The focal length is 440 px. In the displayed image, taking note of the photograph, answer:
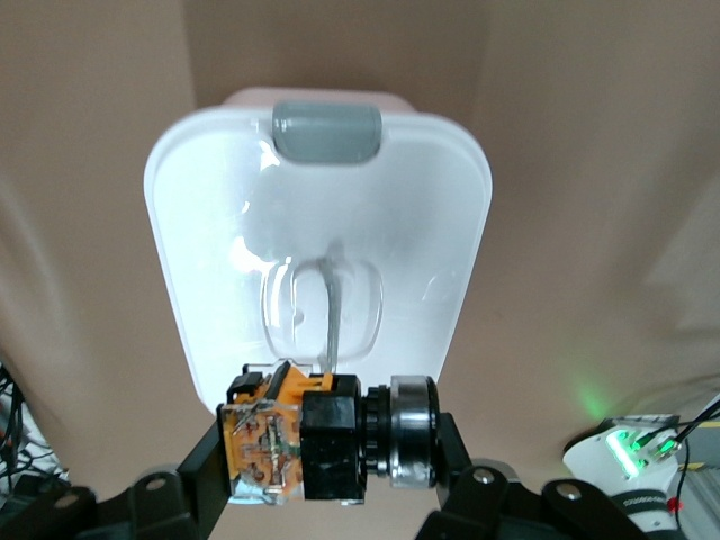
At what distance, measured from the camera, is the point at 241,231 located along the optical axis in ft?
0.983

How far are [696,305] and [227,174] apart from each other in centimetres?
70.2

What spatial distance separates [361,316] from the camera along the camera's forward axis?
0.368 meters

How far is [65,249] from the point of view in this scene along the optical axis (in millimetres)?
468

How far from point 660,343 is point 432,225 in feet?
1.942

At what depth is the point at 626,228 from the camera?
1.769ft

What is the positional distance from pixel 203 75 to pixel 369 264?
224 mm

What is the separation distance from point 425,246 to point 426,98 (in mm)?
168

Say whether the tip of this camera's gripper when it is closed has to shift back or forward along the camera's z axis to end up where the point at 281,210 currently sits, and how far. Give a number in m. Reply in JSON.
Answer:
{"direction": "forward", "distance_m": 0.129}

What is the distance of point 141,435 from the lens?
70.1cm

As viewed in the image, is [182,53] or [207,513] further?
[182,53]

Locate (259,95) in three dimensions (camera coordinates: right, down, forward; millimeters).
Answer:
(-86, -148, 363)

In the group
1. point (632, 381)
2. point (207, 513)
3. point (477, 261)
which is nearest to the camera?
point (207, 513)

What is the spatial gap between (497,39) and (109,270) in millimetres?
469

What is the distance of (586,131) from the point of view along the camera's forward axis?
1.478 feet

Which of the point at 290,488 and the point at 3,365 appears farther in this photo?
the point at 3,365

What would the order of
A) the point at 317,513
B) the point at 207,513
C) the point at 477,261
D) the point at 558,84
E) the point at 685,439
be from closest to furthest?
the point at 207,513
the point at 558,84
the point at 477,261
the point at 685,439
the point at 317,513

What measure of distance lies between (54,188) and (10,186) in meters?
0.038

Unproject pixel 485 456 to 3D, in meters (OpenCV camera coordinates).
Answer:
(0.246, 0.369, 0.866)

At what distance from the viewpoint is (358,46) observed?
1.233ft

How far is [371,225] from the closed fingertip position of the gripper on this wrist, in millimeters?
172

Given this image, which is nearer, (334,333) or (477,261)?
(334,333)

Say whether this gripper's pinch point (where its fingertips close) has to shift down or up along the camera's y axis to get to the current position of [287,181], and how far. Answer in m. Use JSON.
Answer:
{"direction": "up", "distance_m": 0.118}

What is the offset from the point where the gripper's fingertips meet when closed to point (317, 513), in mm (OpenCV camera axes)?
(-90, 488, 815)

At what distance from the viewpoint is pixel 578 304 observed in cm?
61.4

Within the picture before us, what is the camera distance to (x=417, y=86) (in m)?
0.403

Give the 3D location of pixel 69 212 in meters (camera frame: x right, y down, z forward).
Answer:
(-0.301, -0.061, 0.442)
